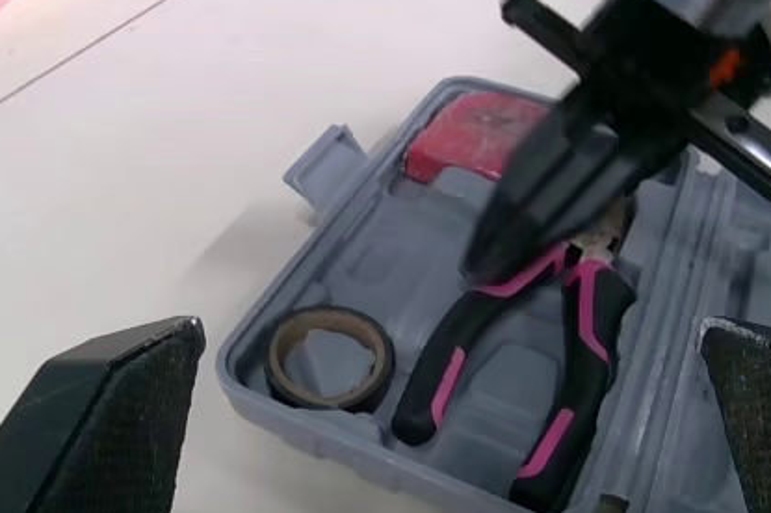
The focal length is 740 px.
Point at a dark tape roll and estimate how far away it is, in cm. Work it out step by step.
Location: (327, 318)
Opposite edges: (268, 353), (394, 362)
Span in pixels = √((394 - 268)² + (362 - 353)²) = 126 px
Actual span ≈ 4.1 cm
Distance = focal length × actual span / span in pixels = 740 × 4.1 / 126 = 24.1 cm
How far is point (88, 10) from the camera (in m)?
0.426
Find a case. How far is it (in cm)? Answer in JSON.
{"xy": [710, 249], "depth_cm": 27.4}
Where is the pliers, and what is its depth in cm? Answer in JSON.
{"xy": [599, 296], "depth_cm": 25.2}
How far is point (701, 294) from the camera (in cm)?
25.9
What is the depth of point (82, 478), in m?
0.065
